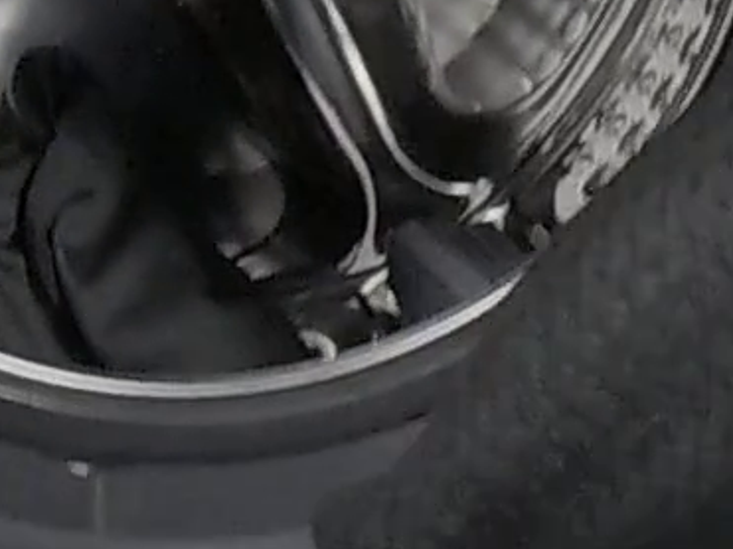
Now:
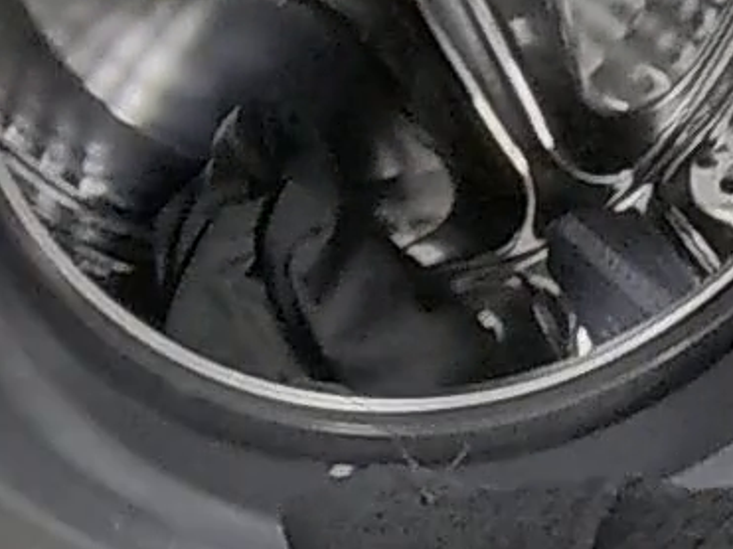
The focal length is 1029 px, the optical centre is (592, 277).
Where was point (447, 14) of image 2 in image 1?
out of view
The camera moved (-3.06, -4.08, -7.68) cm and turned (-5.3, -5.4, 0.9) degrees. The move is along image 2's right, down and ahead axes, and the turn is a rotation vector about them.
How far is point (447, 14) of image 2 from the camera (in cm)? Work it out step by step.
Same point in image 1: out of view, so can't triangulate
Depth by eye: about 52.3 cm
